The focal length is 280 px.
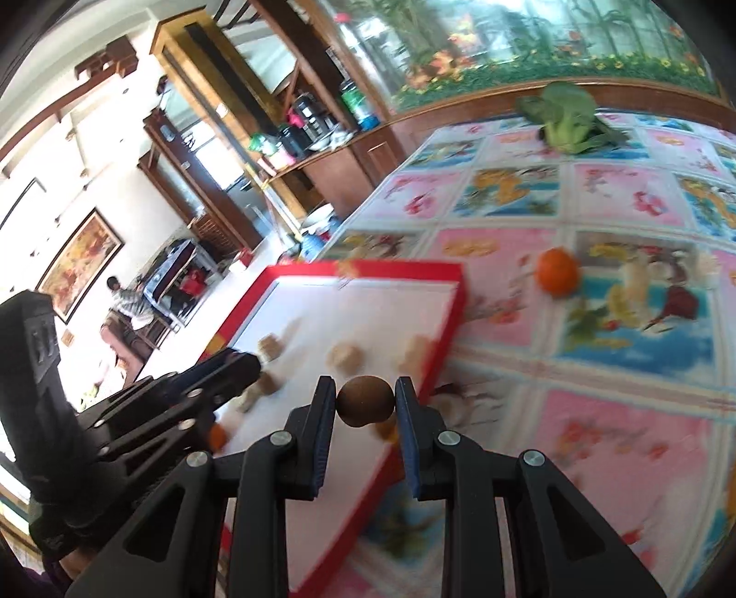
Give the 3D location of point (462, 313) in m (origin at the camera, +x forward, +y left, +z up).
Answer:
(0.202, -0.073, -0.002)

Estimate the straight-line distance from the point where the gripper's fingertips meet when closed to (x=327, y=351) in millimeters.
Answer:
113

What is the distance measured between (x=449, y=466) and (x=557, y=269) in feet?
0.480

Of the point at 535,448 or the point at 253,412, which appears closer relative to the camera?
the point at 535,448

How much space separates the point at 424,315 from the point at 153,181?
5.094 metres

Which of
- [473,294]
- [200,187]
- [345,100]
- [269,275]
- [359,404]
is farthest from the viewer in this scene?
[200,187]

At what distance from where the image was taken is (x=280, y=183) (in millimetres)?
1856

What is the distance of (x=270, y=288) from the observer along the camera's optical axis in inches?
13.97

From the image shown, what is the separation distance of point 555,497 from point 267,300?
351mm

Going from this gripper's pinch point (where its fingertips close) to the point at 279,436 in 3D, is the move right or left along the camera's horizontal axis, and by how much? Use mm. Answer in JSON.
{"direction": "left", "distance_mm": 27}

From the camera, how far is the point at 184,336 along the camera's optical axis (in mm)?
2778

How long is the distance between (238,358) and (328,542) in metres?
0.123

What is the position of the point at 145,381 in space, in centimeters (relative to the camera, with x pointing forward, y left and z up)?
(14.0, 14.3, -4.6)

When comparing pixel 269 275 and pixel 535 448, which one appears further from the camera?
pixel 269 275

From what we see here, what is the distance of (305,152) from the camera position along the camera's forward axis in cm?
144.7

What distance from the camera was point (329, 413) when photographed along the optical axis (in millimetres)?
96

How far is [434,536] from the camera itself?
0.110 metres

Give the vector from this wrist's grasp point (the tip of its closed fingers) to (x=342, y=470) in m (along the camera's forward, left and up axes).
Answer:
(0.029, 0.015, -0.064)

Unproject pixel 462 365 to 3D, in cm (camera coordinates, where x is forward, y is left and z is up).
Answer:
(17.4, -6.4, -3.6)

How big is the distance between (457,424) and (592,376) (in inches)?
3.40

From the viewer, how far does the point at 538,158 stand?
28.7 cm

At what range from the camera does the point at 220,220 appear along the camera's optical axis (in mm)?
3172

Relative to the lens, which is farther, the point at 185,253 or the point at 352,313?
the point at 185,253

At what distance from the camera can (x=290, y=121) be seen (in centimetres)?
156.6

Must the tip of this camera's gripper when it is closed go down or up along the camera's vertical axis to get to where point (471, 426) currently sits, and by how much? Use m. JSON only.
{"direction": "down", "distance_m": 0.030}

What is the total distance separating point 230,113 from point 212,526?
2.190 meters

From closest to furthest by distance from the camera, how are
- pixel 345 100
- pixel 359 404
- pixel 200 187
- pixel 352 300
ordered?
pixel 359 404 → pixel 352 300 → pixel 345 100 → pixel 200 187
